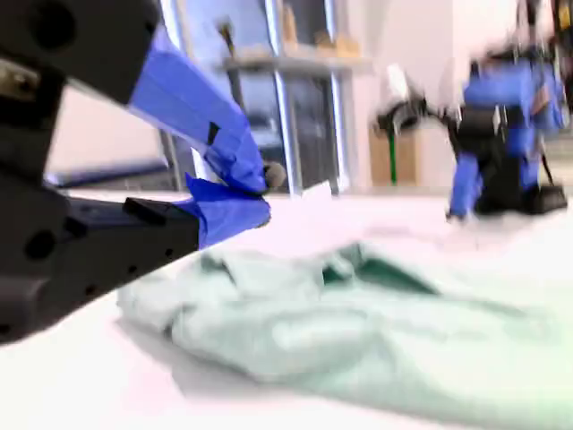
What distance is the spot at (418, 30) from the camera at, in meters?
That's 1.983 meters.
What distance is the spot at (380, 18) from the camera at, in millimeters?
Looks like 2071 millimeters.
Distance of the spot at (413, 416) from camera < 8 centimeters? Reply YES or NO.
NO
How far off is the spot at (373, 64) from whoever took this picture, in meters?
I'd estimate 2.157 meters.
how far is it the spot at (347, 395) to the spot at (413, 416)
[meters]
They're about 0.026 meters apart.
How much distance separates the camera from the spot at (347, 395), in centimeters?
It's about 16.0 centimeters away.
